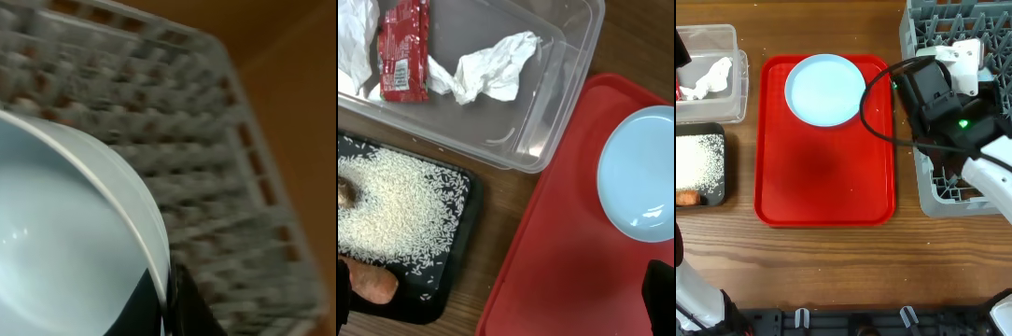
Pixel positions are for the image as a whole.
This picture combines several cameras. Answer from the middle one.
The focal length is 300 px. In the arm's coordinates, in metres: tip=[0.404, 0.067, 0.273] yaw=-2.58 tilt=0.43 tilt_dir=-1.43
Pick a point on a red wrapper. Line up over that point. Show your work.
Red wrapper: pixel (403, 50)
Where the gripper would land: (455, 181)
Gap right in the image ≈ -0.058 m
Gap up in the image ≈ 0.144 m
Image right, in the arm's axes = (cos(yaw), sin(yaw)) = (cos(-2.58), sin(-2.58)) = (-0.846, -0.533)
Image up, in the arm's axes = (-sin(yaw), cos(yaw)) = (0.533, -0.846)
Move = gap right × image right + gap up × image up = -0.058 × (-0.846, -0.533) + 0.144 × (0.533, -0.846) = (0.126, -0.091) m
New position = tip + move = (0.404, 0.067) + (0.126, -0.091) = (0.530, -0.024) m
Length of the move = √(0.126² + (-0.091)²) = 0.155 m
Lined up to begin with (within 0.02 m)? 0.155 ≥ 0.02, so no
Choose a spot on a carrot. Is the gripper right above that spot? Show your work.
Carrot: pixel (378, 282)
Where the gripper would land: (455, 181)
Gap right in the image ≈ -0.086 m
Gap up in the image ≈ -0.109 m
Image right, in the arm's axes = (cos(yaw), sin(yaw)) = (cos(-2.58), sin(-2.58)) = (-0.846, -0.533)
Image up, in the arm's axes = (-sin(yaw), cos(yaw)) = (0.533, -0.846)
Move = gap right × image right + gap up × image up = -0.086 × (-0.846, -0.533) + (-0.109) × (0.533, -0.846) = (0.015, 0.138) m
New position = tip + move = (0.404, 0.067) + (0.015, 0.138) = (0.419, 0.205) m
Length of the move = √(0.015² + 0.138²) = 0.139 m
Lined up (within 0.02 m)? 0.139 ≥ 0.02, so no
